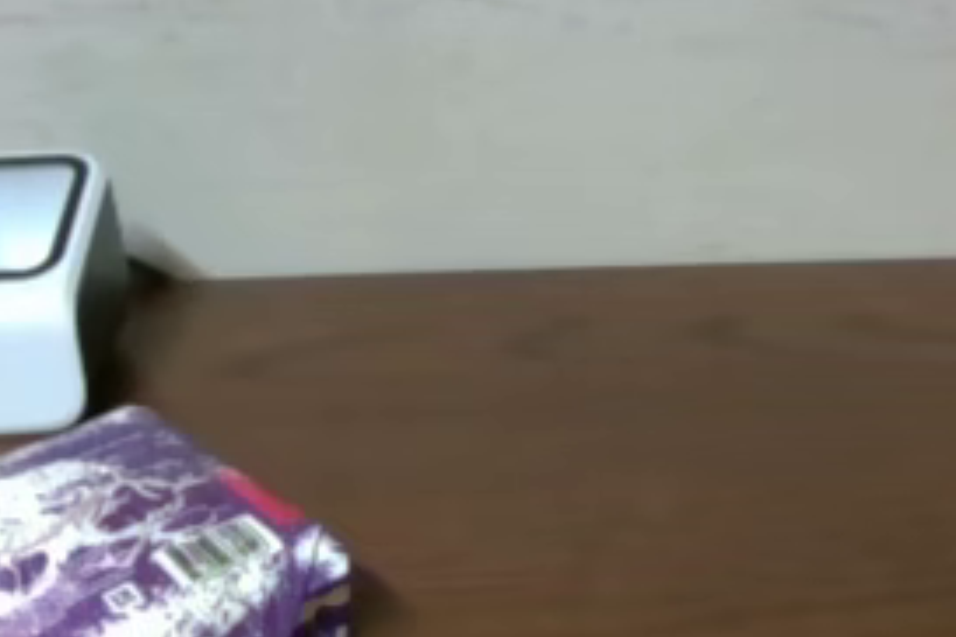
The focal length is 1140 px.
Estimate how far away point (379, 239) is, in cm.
60.2
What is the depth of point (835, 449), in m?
0.448
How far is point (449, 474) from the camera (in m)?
0.442
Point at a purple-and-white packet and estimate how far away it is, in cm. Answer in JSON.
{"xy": [75, 610], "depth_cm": 28.3}
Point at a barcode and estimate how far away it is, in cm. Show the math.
Position in the image: (229, 547)
Opposite edges: (166, 568), (269, 532)
Size in the image = √((269 − 166)² + (568 − 532)²) = 109 px
True size ≈ 2.9 cm
Distance = focal length × true size ÷ size in the image = 1140 × 2.9 ÷ 109 = 30.3 cm
